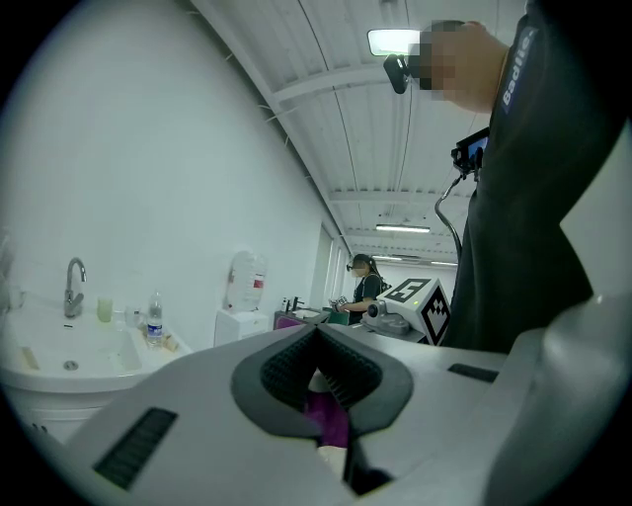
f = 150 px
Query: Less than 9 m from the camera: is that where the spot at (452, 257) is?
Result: yes
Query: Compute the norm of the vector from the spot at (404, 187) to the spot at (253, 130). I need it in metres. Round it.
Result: around 2.5 m
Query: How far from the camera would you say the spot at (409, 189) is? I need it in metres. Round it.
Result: around 2.3 m
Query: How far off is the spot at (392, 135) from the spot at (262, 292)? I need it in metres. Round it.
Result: around 2.3 m
